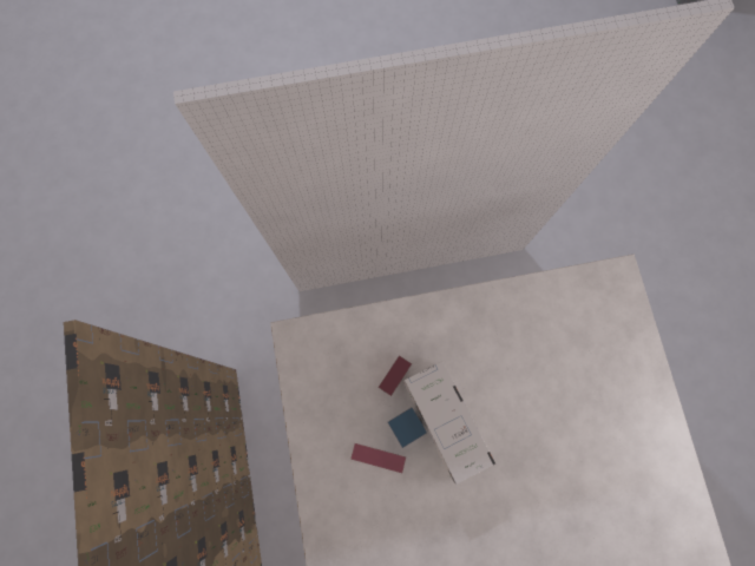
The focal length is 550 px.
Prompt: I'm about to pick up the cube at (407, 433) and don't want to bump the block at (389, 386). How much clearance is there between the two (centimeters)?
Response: 4.0 centimetres

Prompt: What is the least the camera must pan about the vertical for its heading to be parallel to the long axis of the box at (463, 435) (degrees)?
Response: 25°

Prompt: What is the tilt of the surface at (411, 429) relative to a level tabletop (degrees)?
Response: 0°

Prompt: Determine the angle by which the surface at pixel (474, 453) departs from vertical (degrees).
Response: 90°

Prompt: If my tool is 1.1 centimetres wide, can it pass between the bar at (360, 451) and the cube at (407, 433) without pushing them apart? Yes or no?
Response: yes

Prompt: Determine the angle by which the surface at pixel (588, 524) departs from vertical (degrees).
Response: 90°

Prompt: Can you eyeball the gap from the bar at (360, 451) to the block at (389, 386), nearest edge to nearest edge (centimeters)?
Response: 10.8 centimetres

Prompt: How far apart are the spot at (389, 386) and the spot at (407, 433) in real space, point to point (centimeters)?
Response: 10.1 centimetres

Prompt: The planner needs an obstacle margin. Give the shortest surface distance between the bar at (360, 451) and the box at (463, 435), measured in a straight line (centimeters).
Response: 6.2 centimetres

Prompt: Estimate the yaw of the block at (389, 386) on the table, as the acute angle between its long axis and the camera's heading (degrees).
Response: 35°

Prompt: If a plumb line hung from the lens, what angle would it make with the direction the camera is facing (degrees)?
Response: 13°

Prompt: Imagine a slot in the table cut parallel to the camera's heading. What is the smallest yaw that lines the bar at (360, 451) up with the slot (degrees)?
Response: 74°

